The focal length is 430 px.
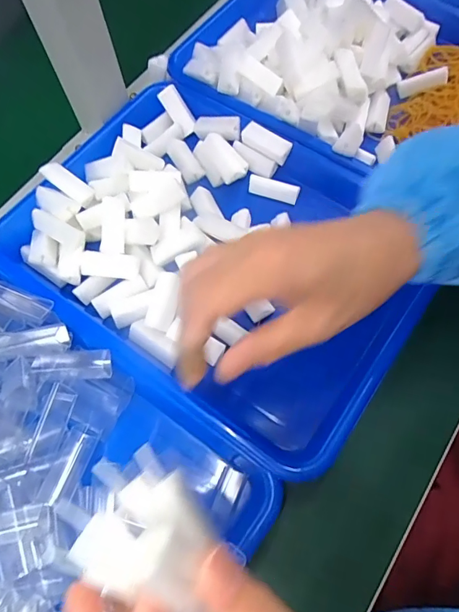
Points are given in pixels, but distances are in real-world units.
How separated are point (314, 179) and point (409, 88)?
156 mm

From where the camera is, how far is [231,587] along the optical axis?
0.163m

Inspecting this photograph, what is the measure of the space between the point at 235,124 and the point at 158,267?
6.18 inches

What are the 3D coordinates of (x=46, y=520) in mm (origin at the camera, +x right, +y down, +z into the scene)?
(-121, 142, 283)

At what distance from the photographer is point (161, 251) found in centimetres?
36.7

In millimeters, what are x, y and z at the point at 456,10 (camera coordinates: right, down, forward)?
(244, -319, 465)

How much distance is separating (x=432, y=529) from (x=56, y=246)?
1.235 ft

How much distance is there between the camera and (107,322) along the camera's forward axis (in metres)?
0.350

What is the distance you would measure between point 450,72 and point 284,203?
0.224 metres

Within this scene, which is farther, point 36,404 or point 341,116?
point 341,116

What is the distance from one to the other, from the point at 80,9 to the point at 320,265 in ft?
0.922

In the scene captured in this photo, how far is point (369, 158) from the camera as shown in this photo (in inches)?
15.78

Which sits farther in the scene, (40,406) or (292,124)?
(292,124)

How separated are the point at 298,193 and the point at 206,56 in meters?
0.178

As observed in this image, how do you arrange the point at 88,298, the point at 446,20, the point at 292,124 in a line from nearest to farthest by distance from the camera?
the point at 88,298
the point at 292,124
the point at 446,20

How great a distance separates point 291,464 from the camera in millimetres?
287

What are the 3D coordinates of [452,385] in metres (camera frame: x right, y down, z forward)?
(0.180, 0.064, 0.343)

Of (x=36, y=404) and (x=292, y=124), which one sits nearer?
(x=36, y=404)

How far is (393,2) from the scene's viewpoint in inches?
18.07

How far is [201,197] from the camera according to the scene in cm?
39.3

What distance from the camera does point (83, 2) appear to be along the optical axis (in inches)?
12.87

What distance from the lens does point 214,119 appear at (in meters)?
0.418

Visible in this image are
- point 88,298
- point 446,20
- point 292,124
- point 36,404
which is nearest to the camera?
point 36,404
